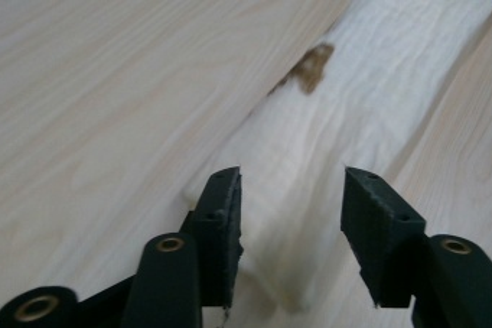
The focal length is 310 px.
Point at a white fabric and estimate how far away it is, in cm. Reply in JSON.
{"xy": [400, 39], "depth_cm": 19.6}
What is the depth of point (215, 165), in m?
0.17
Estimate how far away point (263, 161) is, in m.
0.17
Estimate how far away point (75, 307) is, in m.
0.06
